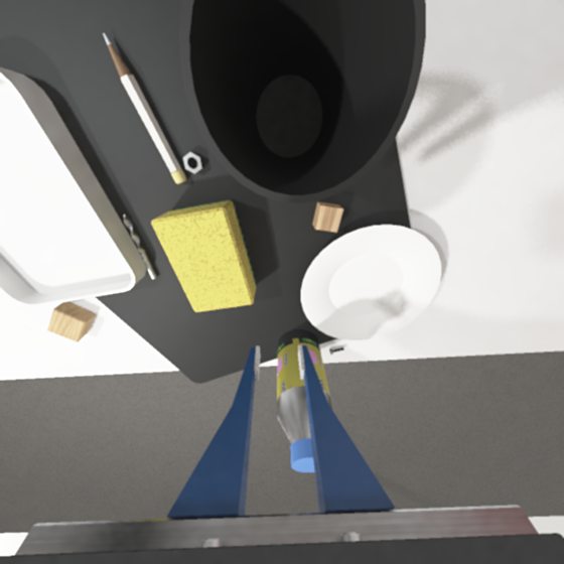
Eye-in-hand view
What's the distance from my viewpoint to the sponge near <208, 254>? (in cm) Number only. 17.5
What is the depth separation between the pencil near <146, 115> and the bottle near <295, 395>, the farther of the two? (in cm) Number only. 4.8
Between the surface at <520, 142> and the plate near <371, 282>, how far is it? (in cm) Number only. 15.6
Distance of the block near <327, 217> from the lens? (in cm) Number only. 18.0
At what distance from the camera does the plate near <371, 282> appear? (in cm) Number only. 22.7
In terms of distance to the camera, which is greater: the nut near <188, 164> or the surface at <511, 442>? surface at <511, 442>
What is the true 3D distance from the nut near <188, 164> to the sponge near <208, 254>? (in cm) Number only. 7.1
